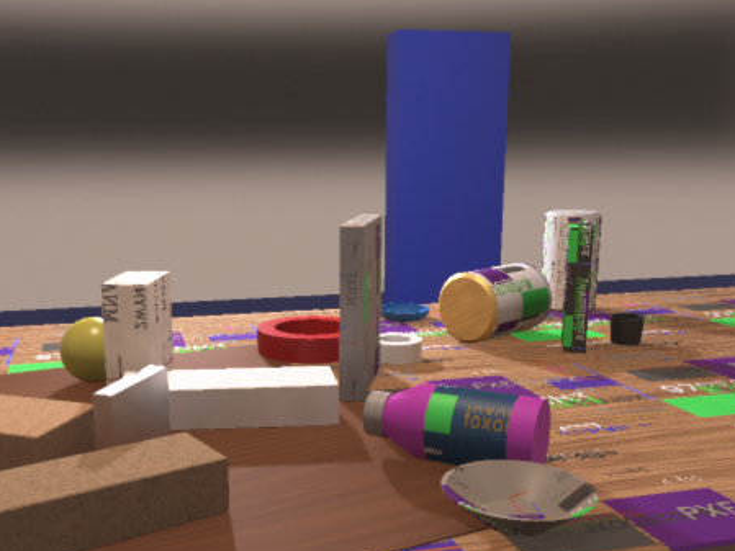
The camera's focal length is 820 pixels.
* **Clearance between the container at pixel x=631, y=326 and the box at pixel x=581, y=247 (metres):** 0.025
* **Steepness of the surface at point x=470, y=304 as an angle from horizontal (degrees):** 90
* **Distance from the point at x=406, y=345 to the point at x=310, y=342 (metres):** 0.091
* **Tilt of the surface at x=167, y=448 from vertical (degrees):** 90
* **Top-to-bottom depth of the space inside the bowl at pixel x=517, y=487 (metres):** 0.015
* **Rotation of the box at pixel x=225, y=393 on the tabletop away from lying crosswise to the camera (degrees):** 10
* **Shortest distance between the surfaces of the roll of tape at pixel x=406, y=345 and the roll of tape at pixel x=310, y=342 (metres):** 0.005
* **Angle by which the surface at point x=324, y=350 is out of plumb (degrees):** 0
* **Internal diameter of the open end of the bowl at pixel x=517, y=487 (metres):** 0.075
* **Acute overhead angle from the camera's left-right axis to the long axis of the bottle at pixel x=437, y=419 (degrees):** 24
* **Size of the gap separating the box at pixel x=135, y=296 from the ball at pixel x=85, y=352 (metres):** 0.005
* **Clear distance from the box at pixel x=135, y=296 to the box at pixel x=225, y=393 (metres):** 0.009
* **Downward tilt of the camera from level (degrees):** 8
